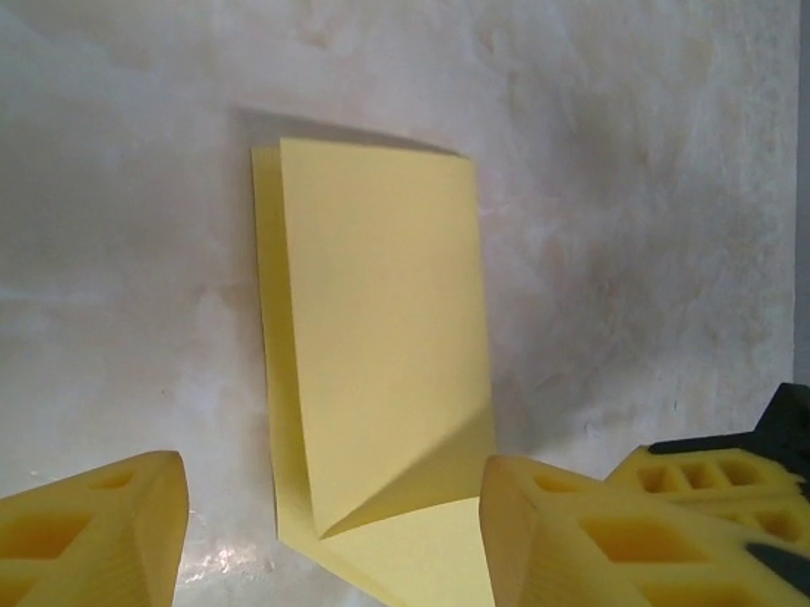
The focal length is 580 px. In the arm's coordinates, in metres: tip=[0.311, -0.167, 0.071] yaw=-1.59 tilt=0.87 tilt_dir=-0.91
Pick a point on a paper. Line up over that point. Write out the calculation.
Paper: pixel (383, 429)
Where the gripper would land: (167, 425)
Offset right in the image ~ 0.059 m
Offset up in the image ~ -0.007 m
Image right, in the arm's axes = (cos(yaw), sin(yaw)) = (cos(-1.59), sin(-1.59)) = (-0.019, -1.000)
Image up, in the arm's axes = (-sin(yaw), cos(yaw)) = (1.000, -0.019)
Move = offset right * image right + offset up * image up = 0.059 * (-0.019, -1.000) + (-0.007) * (1.000, -0.019) = (-0.008, -0.059) m
Goal = tip + move = (0.311, -0.167) + (-0.008, -0.059) = (0.303, -0.226) m
Length of the move = sqrt((-0.008)**2 + (-0.059)**2) = 0.060 m
Already lined up (within 0.02 m)? 0.060 >= 0.02, so no
